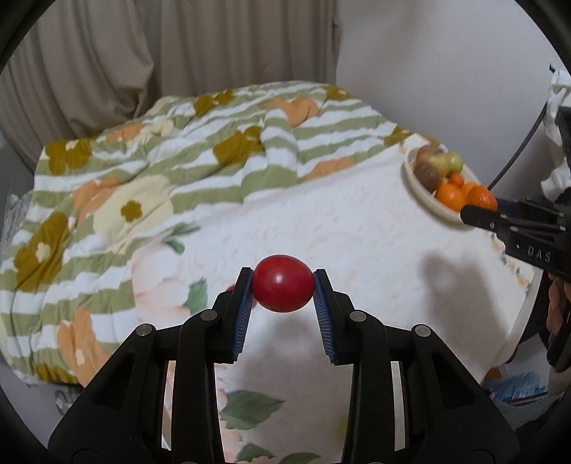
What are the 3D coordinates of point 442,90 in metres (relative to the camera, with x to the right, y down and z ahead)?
(0.685, -0.557, 0.645)

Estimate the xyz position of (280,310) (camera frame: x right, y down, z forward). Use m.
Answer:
(-0.002, 0.046, 0.104)

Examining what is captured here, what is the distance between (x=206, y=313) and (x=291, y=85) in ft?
4.225

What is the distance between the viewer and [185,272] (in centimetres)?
25.3

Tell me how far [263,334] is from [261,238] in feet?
0.403

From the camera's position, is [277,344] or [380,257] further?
[380,257]

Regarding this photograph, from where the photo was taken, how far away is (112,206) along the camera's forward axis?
49.4 cm

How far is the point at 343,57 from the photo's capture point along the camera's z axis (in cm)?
106.2

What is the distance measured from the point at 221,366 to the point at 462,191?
0.460 meters

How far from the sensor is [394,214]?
12.36 inches

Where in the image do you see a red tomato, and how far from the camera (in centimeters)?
[283,287], 10.1 centimeters

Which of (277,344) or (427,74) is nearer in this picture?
(277,344)

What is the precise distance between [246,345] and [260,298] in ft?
0.468

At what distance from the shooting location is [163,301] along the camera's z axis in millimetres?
227

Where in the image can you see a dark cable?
(517,153)

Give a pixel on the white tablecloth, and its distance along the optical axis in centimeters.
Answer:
(321, 221), 30.4 centimeters

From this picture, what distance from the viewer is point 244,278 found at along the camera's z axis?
0.338ft

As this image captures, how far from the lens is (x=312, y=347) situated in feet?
0.674

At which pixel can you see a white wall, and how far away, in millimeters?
[428, 71], 659 millimeters

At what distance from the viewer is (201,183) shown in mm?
606

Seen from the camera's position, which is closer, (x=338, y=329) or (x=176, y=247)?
(x=338, y=329)
